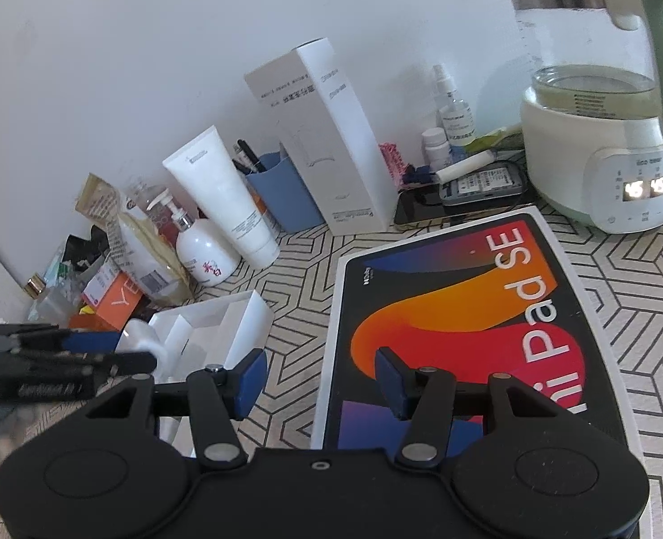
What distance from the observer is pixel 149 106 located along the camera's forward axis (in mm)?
414

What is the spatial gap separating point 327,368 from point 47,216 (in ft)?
2.665

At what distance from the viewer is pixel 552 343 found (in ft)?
0.487

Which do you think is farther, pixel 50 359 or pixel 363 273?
pixel 363 273

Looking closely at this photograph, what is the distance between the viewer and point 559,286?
6.71 inches

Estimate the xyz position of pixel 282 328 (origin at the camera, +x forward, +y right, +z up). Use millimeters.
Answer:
(321, -48, -57)

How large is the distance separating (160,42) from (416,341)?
0.493m

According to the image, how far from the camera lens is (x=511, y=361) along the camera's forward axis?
0.507 ft

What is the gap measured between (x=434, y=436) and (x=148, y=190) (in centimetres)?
51.7

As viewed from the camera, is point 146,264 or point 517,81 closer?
point 517,81

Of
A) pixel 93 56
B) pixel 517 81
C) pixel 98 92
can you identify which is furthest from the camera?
pixel 98 92

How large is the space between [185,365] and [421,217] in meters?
0.302

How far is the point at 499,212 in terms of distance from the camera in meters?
0.298

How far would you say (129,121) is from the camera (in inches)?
17.00

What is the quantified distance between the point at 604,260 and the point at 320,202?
29.4cm

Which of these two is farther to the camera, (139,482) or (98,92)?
(98,92)

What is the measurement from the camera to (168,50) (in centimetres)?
35.5

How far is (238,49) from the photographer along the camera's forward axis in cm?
35.5

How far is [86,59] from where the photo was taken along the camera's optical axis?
35.4cm

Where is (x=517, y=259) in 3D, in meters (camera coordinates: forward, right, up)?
(0.202, 0.126, 0.008)

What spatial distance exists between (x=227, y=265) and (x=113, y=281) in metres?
0.210

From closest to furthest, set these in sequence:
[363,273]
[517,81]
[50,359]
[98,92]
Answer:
1. [50,359]
2. [363,273]
3. [517,81]
4. [98,92]

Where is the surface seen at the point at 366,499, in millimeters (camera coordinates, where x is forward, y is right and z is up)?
(45, 6, -37)
